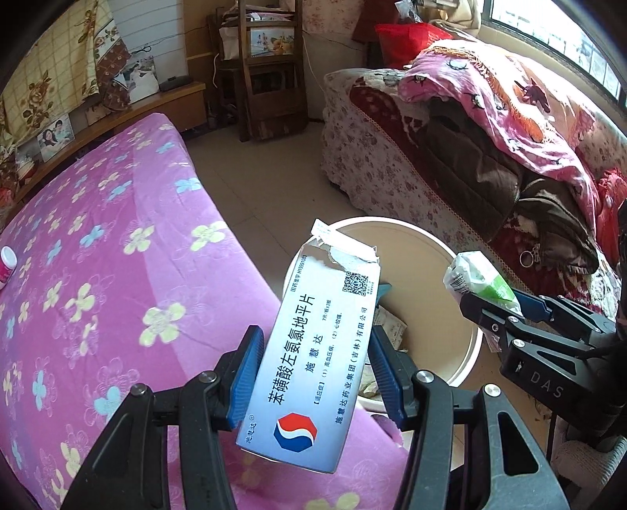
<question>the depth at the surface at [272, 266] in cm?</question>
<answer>72.7 cm</answer>
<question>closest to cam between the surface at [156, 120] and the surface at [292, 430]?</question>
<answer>The surface at [292, 430]</answer>
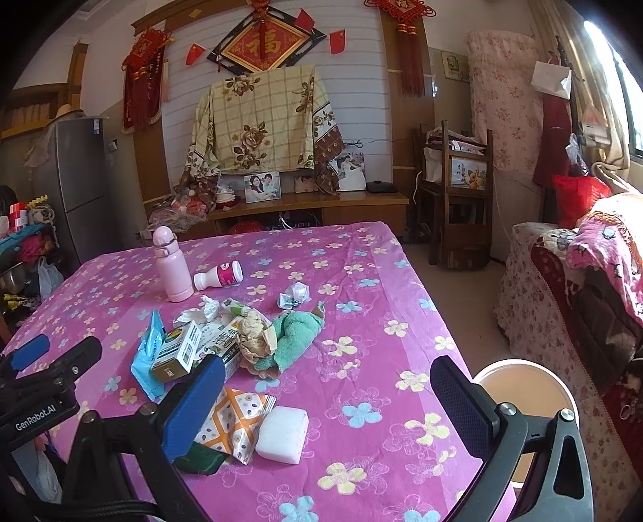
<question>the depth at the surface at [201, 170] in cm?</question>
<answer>140.3 cm</answer>
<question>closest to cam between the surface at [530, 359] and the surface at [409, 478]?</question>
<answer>The surface at [409, 478]</answer>
